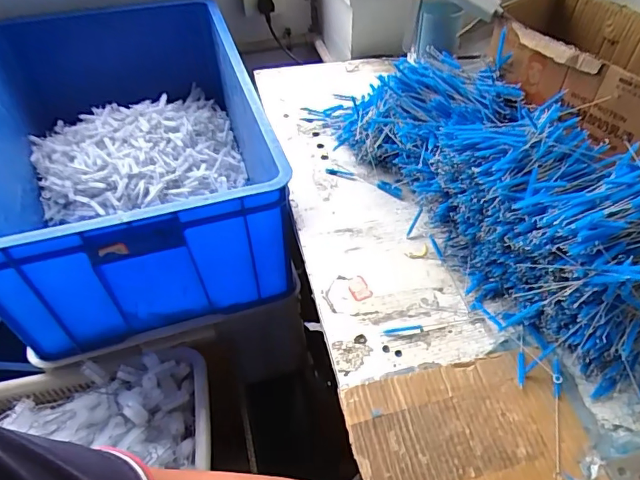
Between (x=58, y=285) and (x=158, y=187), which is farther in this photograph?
(x=158, y=187)

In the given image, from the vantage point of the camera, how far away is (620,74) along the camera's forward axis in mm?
571

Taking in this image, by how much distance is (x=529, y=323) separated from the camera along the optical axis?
0.536m

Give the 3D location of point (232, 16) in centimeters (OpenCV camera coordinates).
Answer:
(-18.1, -46.6, 110.6)

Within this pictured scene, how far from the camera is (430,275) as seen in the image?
60.0 centimetres

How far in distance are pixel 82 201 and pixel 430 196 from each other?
0.648m

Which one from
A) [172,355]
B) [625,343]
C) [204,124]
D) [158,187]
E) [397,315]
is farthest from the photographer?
[204,124]

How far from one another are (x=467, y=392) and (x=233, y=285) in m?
0.409

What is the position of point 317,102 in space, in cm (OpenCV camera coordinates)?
(-0.2, -24.5, 91.6)

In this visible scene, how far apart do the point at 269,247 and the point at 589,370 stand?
0.450m

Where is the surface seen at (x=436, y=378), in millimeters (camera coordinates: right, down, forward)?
(122, 145, 499)

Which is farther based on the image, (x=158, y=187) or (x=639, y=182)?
(x=158, y=187)

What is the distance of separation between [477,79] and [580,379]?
16.46 inches

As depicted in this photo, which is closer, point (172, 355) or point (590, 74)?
point (590, 74)

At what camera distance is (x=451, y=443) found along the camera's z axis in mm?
450

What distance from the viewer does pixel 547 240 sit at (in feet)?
1.533

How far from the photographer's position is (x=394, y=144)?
2.250 ft

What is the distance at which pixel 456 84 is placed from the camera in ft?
2.304

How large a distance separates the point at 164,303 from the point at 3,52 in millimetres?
668

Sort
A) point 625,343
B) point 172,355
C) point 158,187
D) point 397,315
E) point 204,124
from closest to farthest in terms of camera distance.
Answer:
point 625,343
point 397,315
point 172,355
point 158,187
point 204,124

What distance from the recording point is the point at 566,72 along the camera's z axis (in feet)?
2.017

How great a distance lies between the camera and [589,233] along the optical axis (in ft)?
1.460

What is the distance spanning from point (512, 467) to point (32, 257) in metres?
0.580
